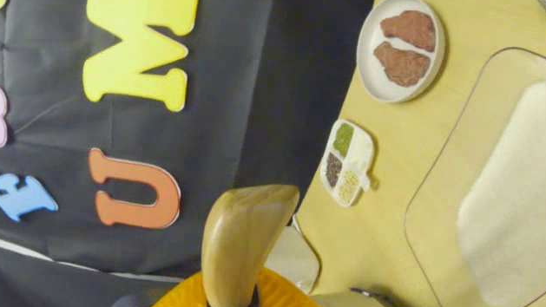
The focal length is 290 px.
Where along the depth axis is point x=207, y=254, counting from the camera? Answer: Estimated at 91mm.
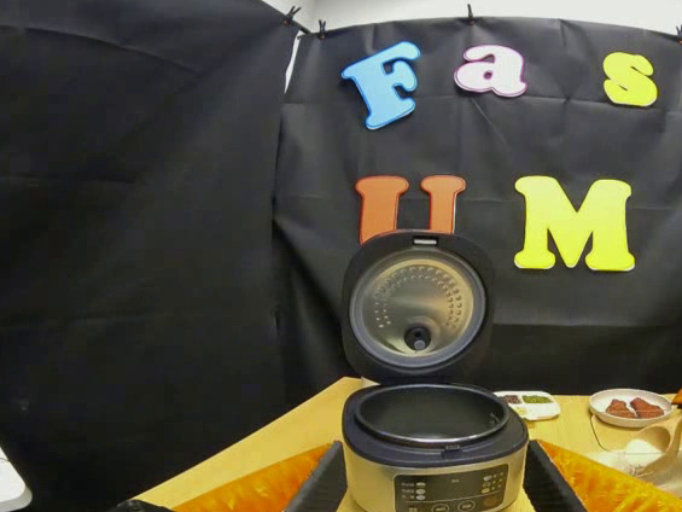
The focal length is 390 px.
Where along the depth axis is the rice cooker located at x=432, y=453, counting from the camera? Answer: Estimated at 342mm.
